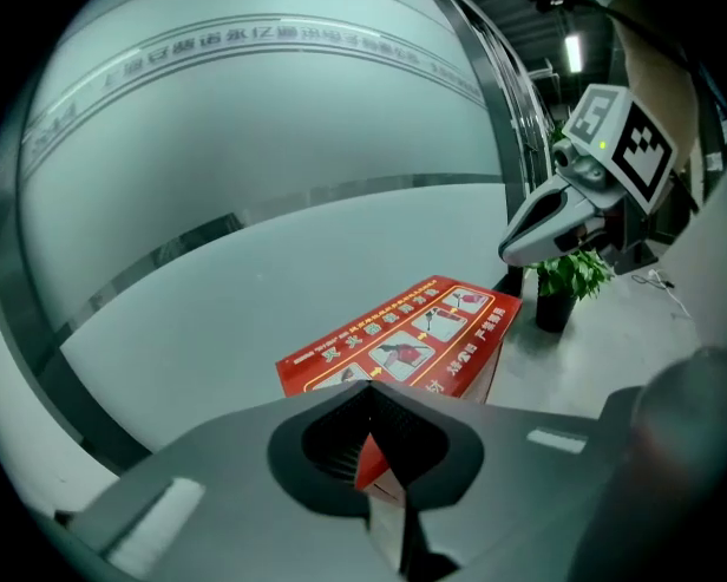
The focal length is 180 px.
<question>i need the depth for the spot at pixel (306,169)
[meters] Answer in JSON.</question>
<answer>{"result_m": 0.318}</answer>
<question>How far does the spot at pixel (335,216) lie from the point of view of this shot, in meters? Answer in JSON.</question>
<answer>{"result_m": 0.375}</answer>
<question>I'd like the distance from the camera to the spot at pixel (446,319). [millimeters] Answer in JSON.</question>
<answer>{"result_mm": 243}</answer>
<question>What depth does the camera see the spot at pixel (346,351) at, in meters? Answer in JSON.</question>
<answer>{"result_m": 0.226}</answer>
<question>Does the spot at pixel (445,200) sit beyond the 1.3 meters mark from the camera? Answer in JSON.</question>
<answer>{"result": false}</answer>
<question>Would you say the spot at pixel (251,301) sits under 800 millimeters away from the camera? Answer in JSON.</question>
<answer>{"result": true}</answer>
